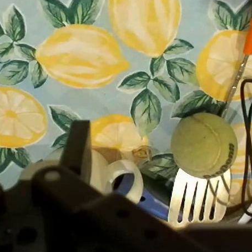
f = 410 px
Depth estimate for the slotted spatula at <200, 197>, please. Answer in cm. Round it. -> In this image, the depth of the slotted spatula at <200, 197> is roughly 45 cm.
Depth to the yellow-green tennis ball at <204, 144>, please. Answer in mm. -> The depth of the yellow-green tennis ball at <204, 144> is 384 mm.
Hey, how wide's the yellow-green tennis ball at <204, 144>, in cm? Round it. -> The true width of the yellow-green tennis ball at <204, 144> is 6 cm.
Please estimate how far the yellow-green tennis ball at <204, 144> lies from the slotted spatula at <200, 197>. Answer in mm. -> A straight line from the yellow-green tennis ball at <204, 144> to the slotted spatula at <200, 197> would be 100 mm long.
